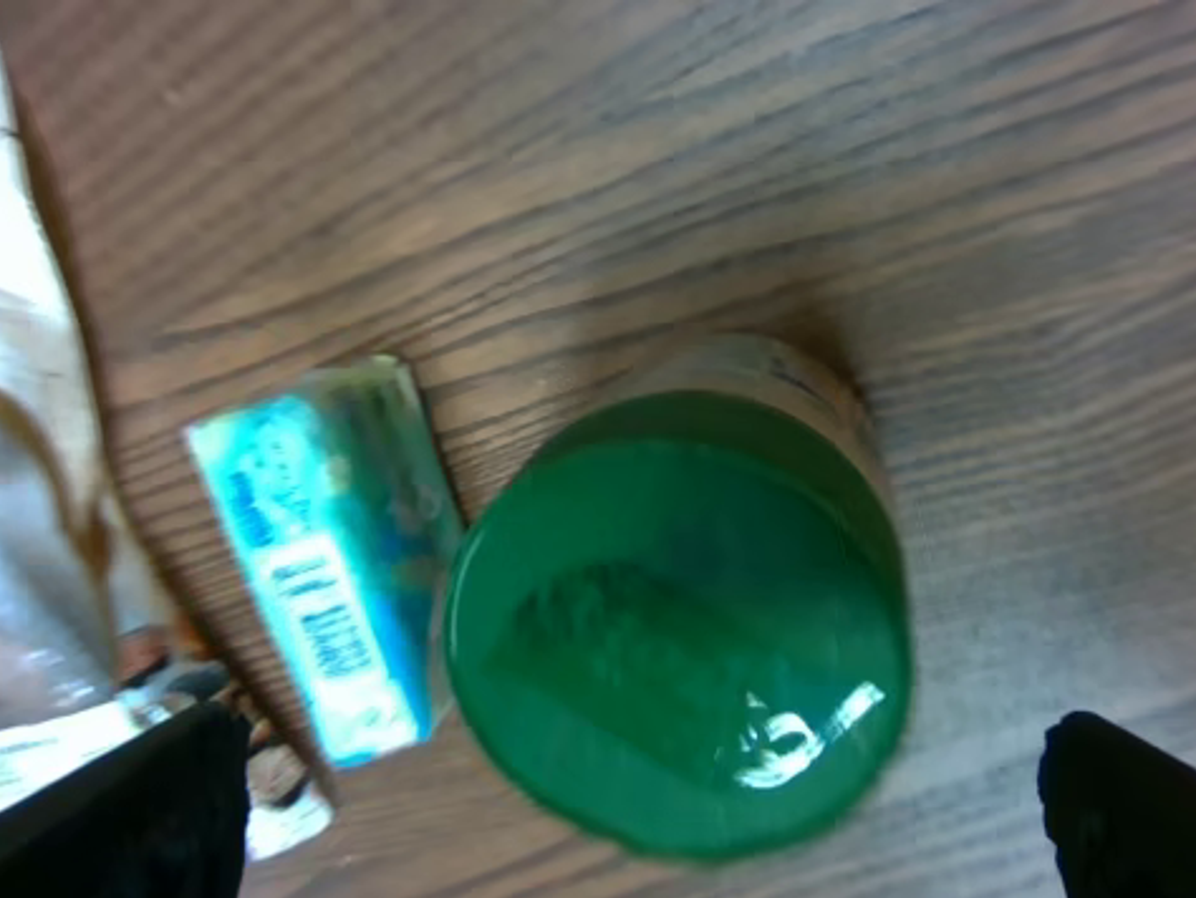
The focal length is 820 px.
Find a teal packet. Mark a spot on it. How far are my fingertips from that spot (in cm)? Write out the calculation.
Where the fingertips would meet: pixel (664, 751), depth ≈ 9.5 cm
Teal packet: pixel (316, 457), depth ≈ 15.2 cm
Ahead = object depth − fingertip depth = 15.2 − 9.5 = 5.7 cm
Right of the fingertips ≈ -6.5 cm
Down from the fingertips ≈ -3.4 cm
Distance = √(ahead² + right² + down²) = √(5.7² + (-6.5)² + (-3.4)²) = 9.3 cm
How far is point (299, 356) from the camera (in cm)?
20.1
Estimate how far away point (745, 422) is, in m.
0.110
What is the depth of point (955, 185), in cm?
16.3
